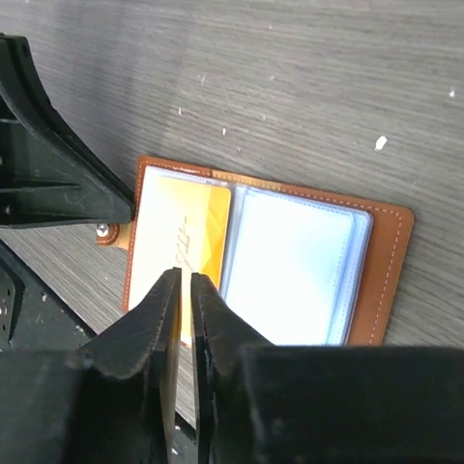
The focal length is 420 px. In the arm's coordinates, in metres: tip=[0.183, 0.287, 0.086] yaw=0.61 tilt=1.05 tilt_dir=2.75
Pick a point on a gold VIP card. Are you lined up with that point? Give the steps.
Gold VIP card: at (184, 205)
Going straight down, the gripper lands at: (276, 263)
Error right in the picture ~ -0.058 m
Error up in the picture ~ 0.027 m
Picture right, in the arm's axes = (cos(yaw), sin(yaw)) = (cos(0.61), sin(0.61)) = (0.820, 0.573)
Picture up, in the arm's axes = (-sin(yaw), cos(yaw)) = (-0.573, 0.820)
Move = error right * picture right + error up * picture up = -0.058 * (0.820, 0.573) + 0.027 * (-0.573, 0.820) = (-0.063, -0.011) m
Target = tip + move = (0.183, 0.287) + (-0.063, -0.011) = (0.120, 0.276) m
Length of the move = sqrt((-0.063)**2 + (-0.011)**2) = 0.064 m
Lined up (within 0.02 m)? 0.064 >= 0.02, so no
